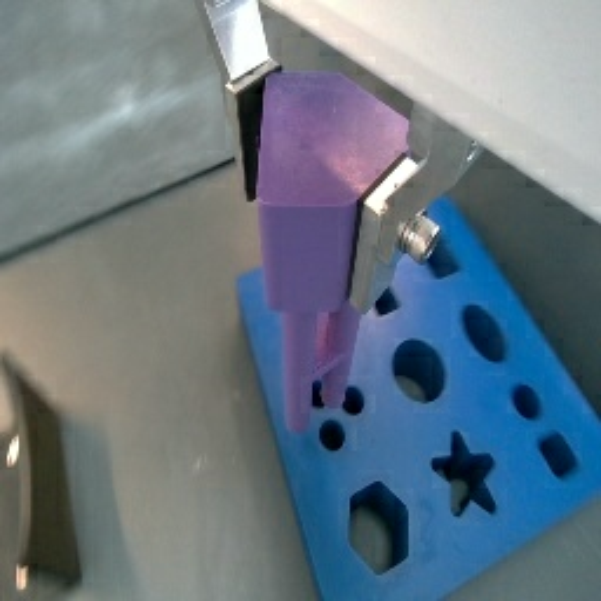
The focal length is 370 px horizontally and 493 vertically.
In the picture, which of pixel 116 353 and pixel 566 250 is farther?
pixel 116 353

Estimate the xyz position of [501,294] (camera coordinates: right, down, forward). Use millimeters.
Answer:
(187, -4, 327)

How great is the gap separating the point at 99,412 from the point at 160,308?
0.305 feet

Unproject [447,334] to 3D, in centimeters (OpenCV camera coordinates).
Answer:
(13.0, 2.2, 30.8)

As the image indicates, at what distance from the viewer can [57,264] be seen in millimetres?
402

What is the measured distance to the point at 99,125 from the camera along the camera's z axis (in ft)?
1.389

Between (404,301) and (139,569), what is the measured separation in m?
0.267

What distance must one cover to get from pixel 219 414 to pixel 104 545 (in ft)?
0.374

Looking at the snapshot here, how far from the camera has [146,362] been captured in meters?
0.350

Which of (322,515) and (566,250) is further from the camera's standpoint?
(566,250)

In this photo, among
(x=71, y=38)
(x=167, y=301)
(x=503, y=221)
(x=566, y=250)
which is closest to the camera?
(x=566, y=250)

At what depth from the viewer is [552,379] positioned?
0.289 metres

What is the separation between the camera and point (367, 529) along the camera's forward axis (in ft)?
0.934

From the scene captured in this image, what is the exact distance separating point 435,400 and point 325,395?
104 mm

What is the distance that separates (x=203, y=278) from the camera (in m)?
0.395

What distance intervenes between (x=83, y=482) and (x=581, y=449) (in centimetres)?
38.7

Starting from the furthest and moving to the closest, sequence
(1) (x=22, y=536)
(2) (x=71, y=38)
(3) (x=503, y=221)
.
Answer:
(2) (x=71, y=38) > (3) (x=503, y=221) > (1) (x=22, y=536)

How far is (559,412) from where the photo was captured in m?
0.278

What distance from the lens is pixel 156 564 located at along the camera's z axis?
0.275 meters

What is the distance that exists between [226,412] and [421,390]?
17.8 centimetres

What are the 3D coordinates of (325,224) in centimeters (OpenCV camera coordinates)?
(1.0, -1.7, 11.1)

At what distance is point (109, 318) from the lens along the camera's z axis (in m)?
0.372

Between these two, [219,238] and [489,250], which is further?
[219,238]
